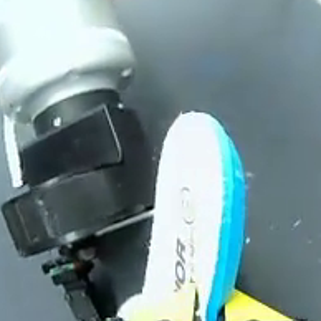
> Do you think the surface at <106, 133> or the surface at <86, 194> is closer to the camera? Return JSON.
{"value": "surface at <86, 194>"}
> whether the surface at <20, 272> is farther from the viewer than the surface at <133, 106>
Return JSON.
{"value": false}
> What's the depth of the surface at <258, 166> in this frame? Give it in mm. No need to be exact. Return JSON.
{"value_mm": 279}
> How far away from the viewer does the surface at <118, 65> sit? Give it in mm. No need to be exact. Return JSON.
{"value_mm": 209}
> How far into the scene is the surface at <71, 38>, counting from the camera? Give it in mm. No need to be exact. Return JSON.
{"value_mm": 187}
> how far is the surface at <258, 166> from the surface at <118, 65> in real life
Give it in mm. No need to be exact. Return JSON.
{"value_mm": 143}
